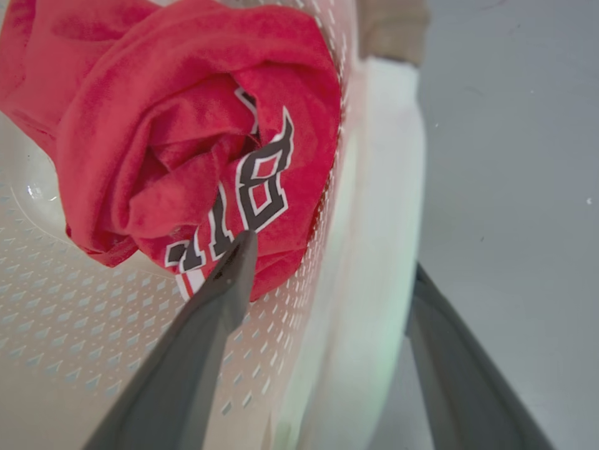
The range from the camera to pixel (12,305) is 20.7cm.
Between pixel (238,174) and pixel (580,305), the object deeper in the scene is pixel (580,305).
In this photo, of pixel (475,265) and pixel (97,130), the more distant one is pixel (475,265).
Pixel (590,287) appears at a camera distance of 21.0cm.
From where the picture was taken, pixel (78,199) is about 15.4cm away.
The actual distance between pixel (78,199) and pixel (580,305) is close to 33.1cm.
